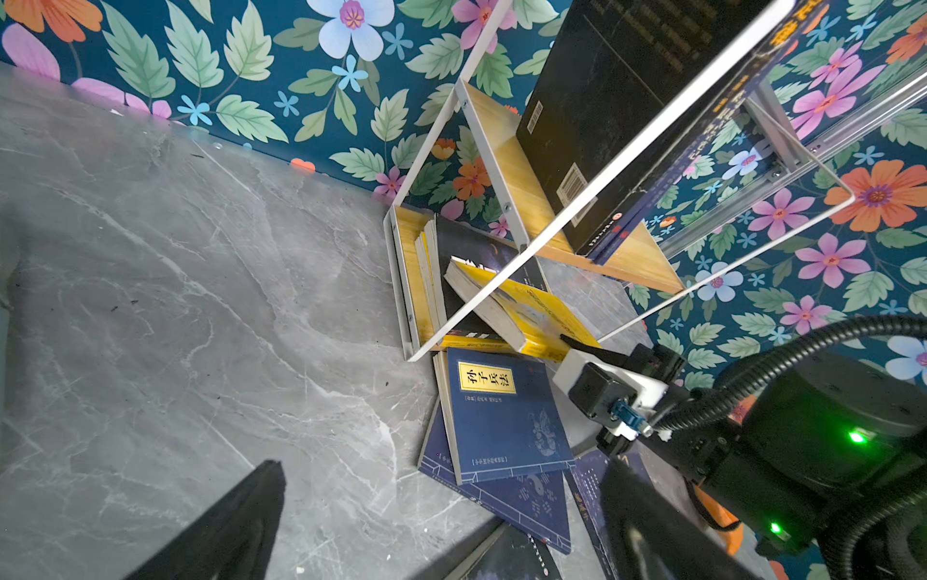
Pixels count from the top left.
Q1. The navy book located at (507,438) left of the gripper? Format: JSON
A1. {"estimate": false}

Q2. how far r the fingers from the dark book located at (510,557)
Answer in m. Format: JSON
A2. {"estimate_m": 0.287}

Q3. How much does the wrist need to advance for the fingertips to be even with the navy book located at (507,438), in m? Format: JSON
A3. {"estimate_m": 0.196}

